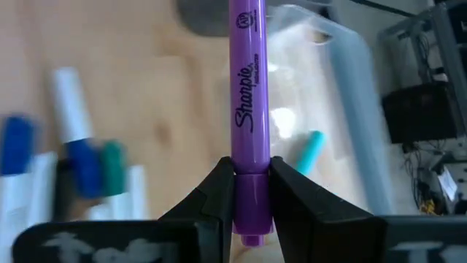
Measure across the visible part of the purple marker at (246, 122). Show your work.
Physical size ≈ 1.6 cm
Edge pixels: (230, 123), (267, 122)
Size in the image = √((267 - 230)² + (123 - 122)²) = 37 px
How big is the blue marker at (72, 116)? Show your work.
Physical size ≈ 9.1 cm
Edge pixels: (61, 68), (91, 198)
Size in the image = √((91 - 61)² + (198 - 68)²) = 133 px
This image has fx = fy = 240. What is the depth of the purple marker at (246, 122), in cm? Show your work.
Depth = focal length × physical size / size in the image = 240 × 1.6 / 37 = 10.4 cm
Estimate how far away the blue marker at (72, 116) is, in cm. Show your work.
Depth = focal length × physical size / size in the image = 240 × 9.1 / 133 = 16.4 cm
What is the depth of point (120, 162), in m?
0.17
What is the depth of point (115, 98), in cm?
18.5
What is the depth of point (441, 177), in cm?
228.4
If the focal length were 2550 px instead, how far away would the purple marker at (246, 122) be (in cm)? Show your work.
Depth = focal length × physical size / size in the image = 2550 × 1.6 / 37 = 110.3 cm
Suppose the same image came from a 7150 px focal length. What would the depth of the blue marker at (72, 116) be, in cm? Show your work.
Depth = focal length × physical size / size in the image = 7150 × 9.1 / 133 = 489.2 cm
